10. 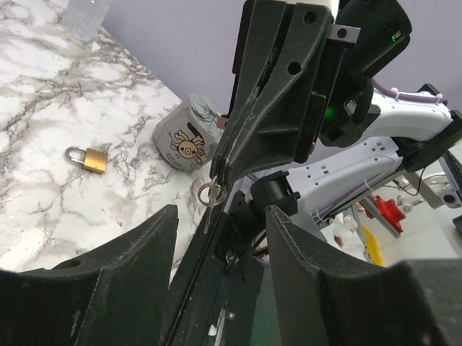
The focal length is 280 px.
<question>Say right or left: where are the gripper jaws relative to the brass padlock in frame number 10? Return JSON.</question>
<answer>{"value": "right"}</answer>
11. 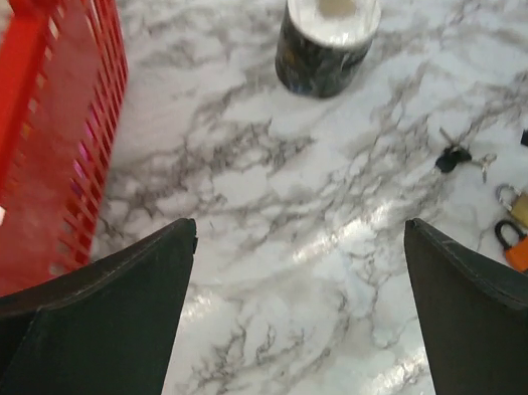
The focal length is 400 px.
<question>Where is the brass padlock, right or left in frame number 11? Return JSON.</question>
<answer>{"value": "right"}</answer>
